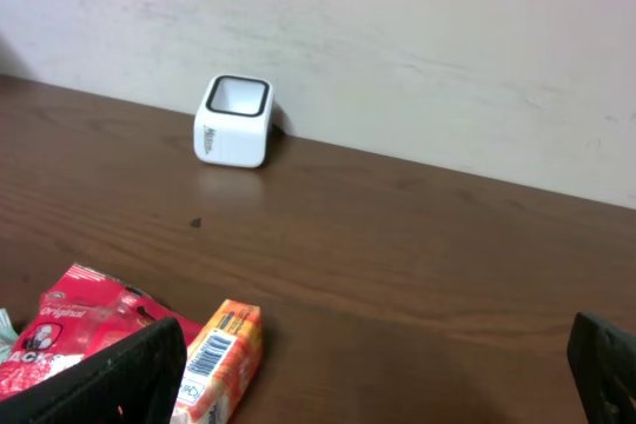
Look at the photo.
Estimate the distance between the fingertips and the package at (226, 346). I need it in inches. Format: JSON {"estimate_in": 5.9}
